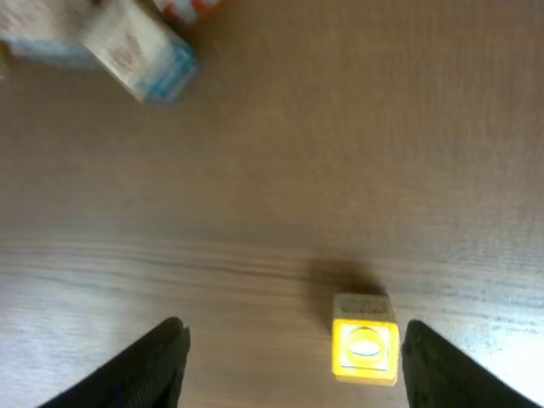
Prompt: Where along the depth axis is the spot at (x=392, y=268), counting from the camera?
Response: 18.3 cm

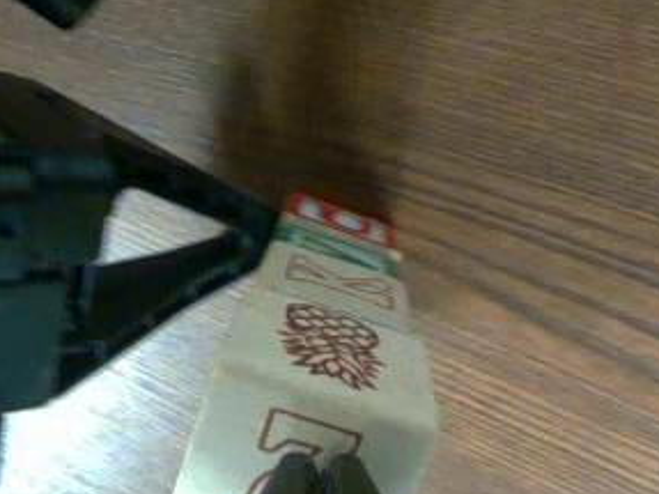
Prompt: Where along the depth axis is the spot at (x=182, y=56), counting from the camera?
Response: 23.2 cm

